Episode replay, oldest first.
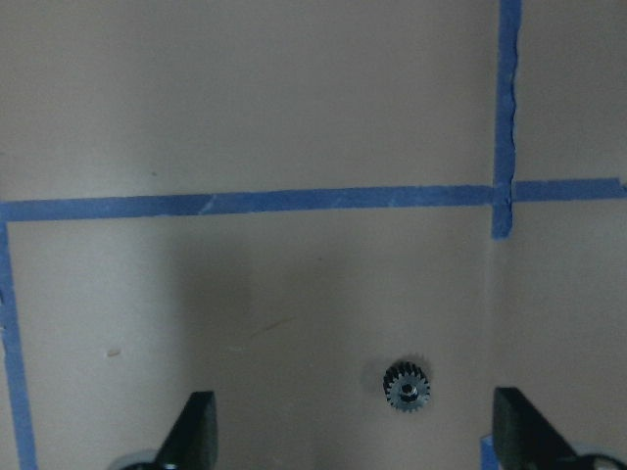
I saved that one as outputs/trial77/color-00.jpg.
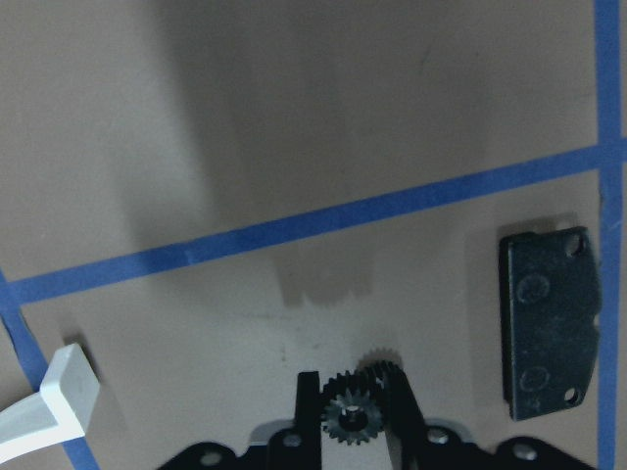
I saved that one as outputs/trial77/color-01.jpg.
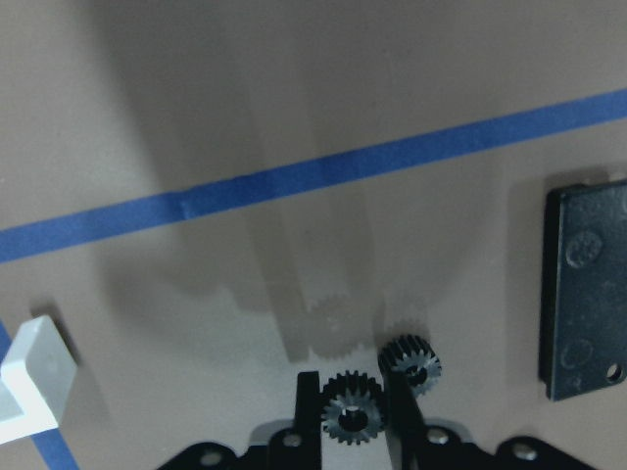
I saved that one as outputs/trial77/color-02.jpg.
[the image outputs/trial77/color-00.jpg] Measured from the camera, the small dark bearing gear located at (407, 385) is 22.3 cm away.
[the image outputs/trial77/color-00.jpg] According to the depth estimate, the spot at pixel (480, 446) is 23.3 cm from the camera.
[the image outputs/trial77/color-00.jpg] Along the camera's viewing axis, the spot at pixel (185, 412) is 13.0 cm out.
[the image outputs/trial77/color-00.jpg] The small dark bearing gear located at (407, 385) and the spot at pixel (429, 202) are 9.0 cm apart.
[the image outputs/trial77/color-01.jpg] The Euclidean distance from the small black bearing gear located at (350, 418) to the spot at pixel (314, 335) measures 4.5 cm.
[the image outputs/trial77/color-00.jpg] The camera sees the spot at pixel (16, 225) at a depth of 21.7 cm.
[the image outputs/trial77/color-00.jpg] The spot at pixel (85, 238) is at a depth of 21.7 cm.
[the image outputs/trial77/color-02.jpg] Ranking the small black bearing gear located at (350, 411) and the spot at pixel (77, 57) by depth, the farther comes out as the small black bearing gear located at (350, 411).
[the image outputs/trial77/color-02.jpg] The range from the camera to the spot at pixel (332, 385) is 14.6 cm.
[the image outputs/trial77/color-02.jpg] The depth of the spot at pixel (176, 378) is 16.2 cm.
